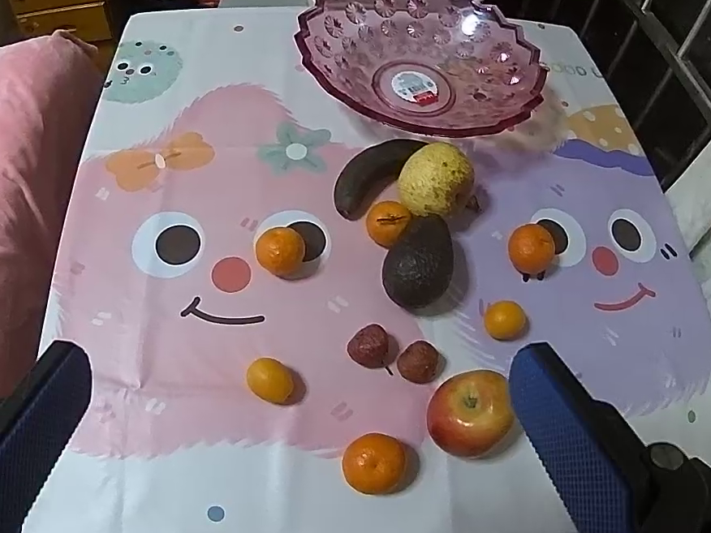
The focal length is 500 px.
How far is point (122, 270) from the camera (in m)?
0.43
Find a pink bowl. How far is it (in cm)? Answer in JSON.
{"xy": [425, 59], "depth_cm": 58.5}
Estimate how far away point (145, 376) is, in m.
0.37
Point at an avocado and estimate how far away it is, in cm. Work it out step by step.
Pixel: (420, 261)
Endpoints: (417, 217), (417, 308)
Apparent span = 308 - 217 = 91 px
Actual span ≈ 7.4 cm
Depth = focal length × actual span / apparent span = 500 × 7.4 / 91 = 40.7 cm
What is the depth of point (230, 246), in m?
0.44
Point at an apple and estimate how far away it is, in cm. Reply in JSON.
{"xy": [470, 414], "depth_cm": 31.0}
